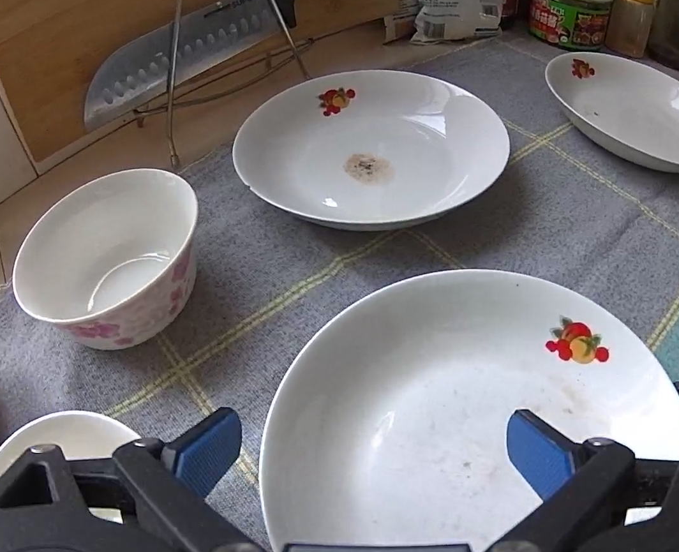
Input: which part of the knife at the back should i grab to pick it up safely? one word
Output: handle
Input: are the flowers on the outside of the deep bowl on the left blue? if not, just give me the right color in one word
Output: pink
Input: How far from the camera would you say point (152, 414) is, in mm? Just the number.
Output: 214
Input: Work out whether the black-handled knife at (229, 33) or point (665, 235) is the more distant one.
Output: black-handled knife at (229, 33)
Input: Say how far point (419, 184) is from point (152, 414). Use mm. Just the number.
Output: 210
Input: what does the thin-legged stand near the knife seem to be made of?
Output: it looks like it's made of metal.
Input: Order point (531, 65) and the spot at (89, 434) by distance to the camera: which is closest?
Output: spot at (89, 434)
